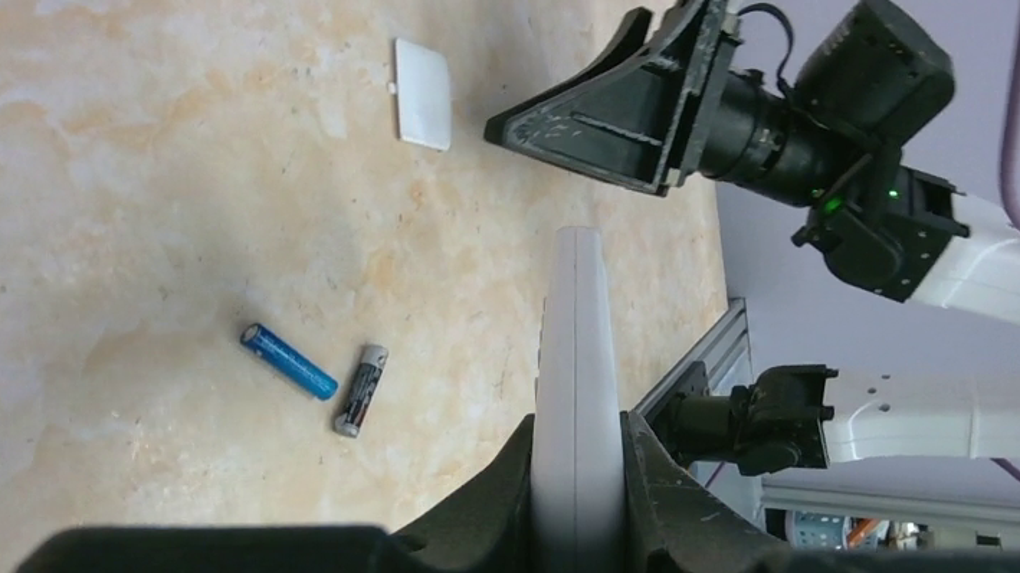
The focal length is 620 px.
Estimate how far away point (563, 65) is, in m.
0.443
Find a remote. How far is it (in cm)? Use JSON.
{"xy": [574, 317], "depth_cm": 14.8}
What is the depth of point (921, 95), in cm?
32.4
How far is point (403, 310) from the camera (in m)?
0.306
